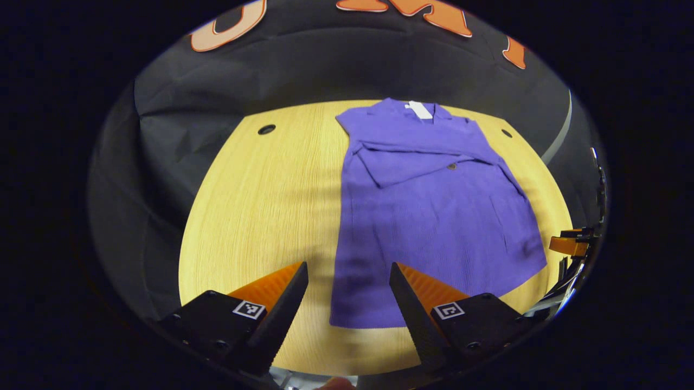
<question>With the spot at pixel (x=228, y=216) as zero, what's the depth of the spot at pixel (x=345, y=126)?
(A) 10.3 cm (B) 5.7 cm</question>
<answer>(A)</answer>
<question>What's the camera depth reading for the spot at pixel (x=480, y=127)?
(A) 82.2 cm (B) 40.8 cm (C) 165.6 cm</question>
<answer>(B)</answer>
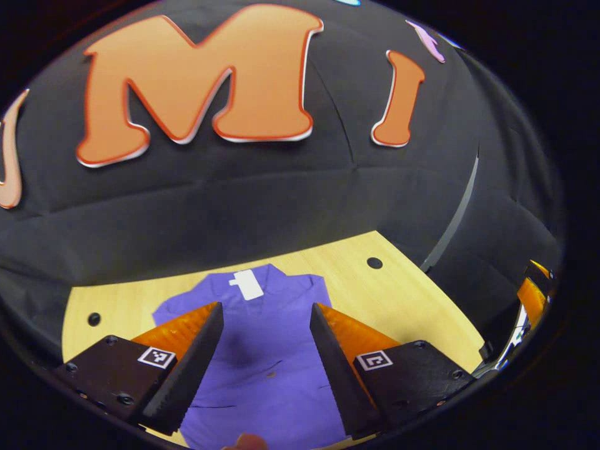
<question>What's the camera depth reading for the spot at pixel (x=181, y=124)?
(A) 133.5 cm (B) 21.6 cm (C) 39.6 cm (D) 72.7 cm</question>
<answer>(B)</answer>
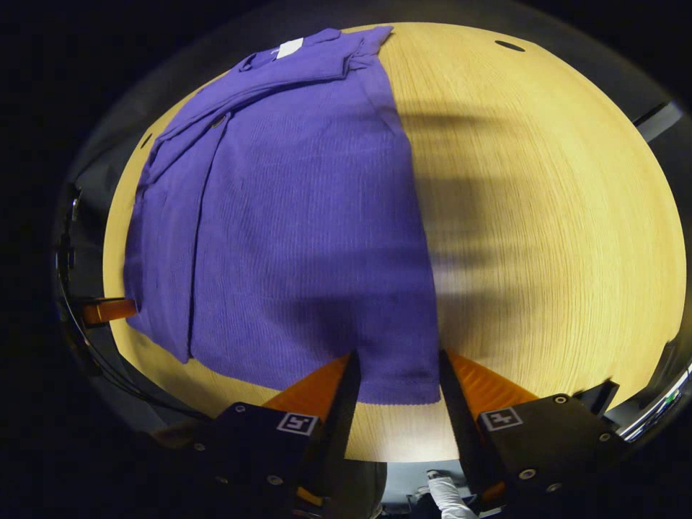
<question>What's the camera depth reading for the spot at pixel (x=331, y=352)?
(A) 6.6 cm (B) 13.1 cm</question>
<answer>(B)</answer>
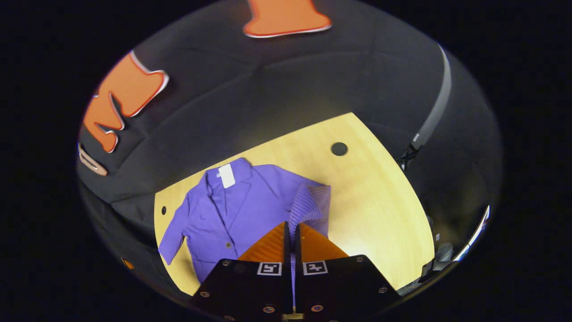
<question>What's the camera depth reading for the spot at pixel (x=365, y=75)?
(A) 27.2 cm (B) 9.4 cm (C) 16.0 cm (D) 5.5 cm</question>
<answer>(A)</answer>
